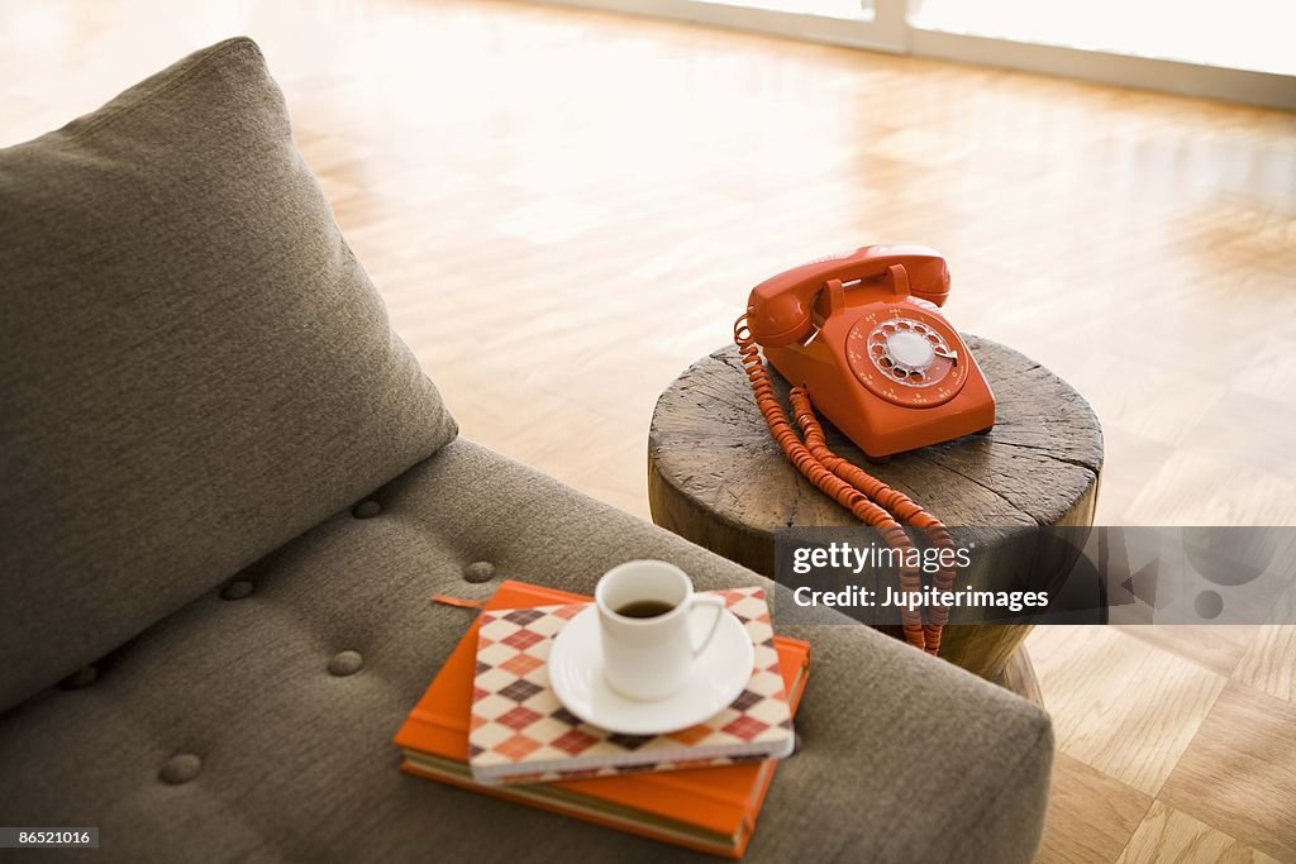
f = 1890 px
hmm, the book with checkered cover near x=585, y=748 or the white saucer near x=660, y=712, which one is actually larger That would be the book with checkered cover.
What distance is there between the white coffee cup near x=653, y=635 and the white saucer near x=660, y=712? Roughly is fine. Straight line: 5 cm.
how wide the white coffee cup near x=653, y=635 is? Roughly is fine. roughly 7 cm
